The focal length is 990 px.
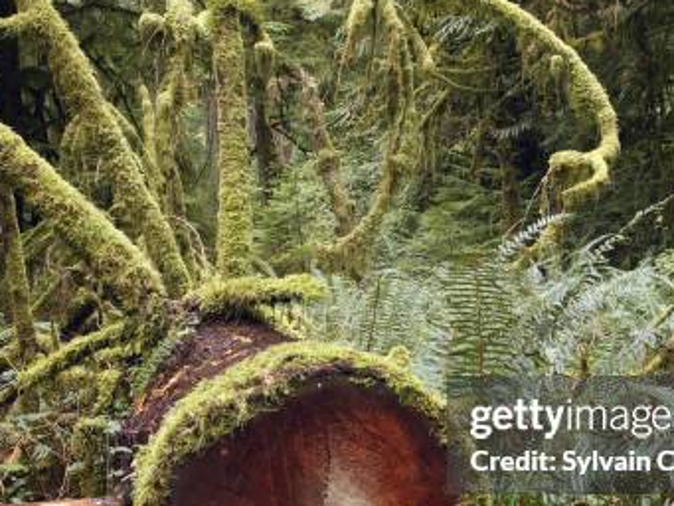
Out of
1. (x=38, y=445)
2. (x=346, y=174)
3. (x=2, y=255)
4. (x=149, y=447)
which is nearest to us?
(x=149, y=447)

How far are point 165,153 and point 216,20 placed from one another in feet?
4.09

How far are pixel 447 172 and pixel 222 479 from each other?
9.38 meters

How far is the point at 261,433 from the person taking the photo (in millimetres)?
2776

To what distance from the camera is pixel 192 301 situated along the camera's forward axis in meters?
3.67

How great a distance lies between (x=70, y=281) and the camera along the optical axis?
5.54 metres

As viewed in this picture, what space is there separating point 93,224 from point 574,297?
1.87 meters

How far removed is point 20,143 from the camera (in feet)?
12.5

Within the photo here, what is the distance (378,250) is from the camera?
24.6 ft

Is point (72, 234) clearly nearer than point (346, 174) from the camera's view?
Yes

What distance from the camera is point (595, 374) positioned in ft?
11.8

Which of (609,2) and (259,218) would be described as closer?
(609,2)

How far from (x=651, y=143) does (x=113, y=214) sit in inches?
235

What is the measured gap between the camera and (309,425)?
111 inches

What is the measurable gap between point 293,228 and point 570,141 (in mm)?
3708

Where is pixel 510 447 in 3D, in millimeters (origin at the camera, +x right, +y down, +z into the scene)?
(542, 607, 3050)

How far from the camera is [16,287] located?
14.4 feet

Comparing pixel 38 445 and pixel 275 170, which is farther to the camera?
pixel 275 170

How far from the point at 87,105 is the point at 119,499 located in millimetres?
2041

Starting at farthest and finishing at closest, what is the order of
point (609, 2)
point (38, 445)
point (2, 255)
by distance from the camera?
point (609, 2) > point (2, 255) > point (38, 445)

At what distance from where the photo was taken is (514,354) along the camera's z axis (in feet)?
11.0

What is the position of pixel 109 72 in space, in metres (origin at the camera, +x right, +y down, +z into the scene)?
(-2.02, -1.61, 8.87)

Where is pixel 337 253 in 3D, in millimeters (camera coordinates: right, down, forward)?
(0, 7, 5635)
